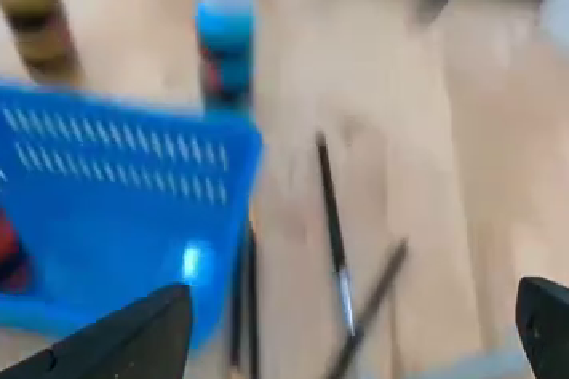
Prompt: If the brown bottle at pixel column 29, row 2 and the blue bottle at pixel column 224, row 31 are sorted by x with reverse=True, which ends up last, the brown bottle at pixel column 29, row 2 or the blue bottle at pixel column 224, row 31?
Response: the brown bottle

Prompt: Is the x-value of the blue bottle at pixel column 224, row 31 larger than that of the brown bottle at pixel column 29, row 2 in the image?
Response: yes

